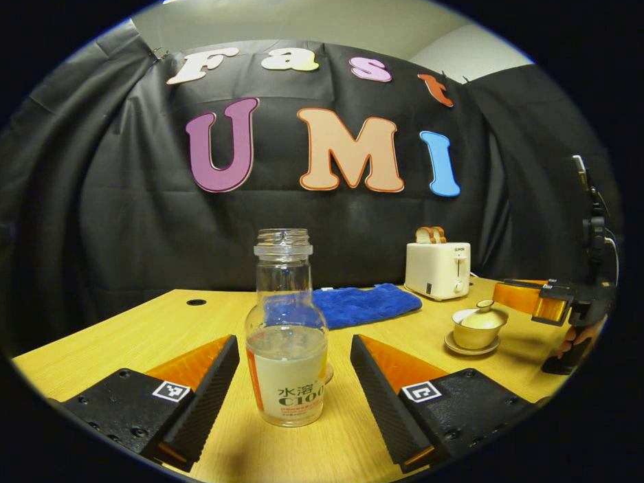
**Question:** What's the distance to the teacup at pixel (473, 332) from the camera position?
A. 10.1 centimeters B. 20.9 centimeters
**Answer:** B.

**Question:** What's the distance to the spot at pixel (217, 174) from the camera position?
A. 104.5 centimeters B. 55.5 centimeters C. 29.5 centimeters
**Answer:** B.

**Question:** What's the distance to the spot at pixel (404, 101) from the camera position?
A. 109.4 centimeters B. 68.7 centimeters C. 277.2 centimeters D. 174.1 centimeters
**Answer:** B.

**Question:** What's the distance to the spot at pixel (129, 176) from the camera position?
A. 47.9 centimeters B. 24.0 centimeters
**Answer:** A.

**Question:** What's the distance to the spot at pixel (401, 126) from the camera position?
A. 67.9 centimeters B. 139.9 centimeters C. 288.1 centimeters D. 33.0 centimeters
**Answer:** A.

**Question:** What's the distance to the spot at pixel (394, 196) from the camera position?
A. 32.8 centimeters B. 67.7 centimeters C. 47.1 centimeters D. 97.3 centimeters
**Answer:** B.

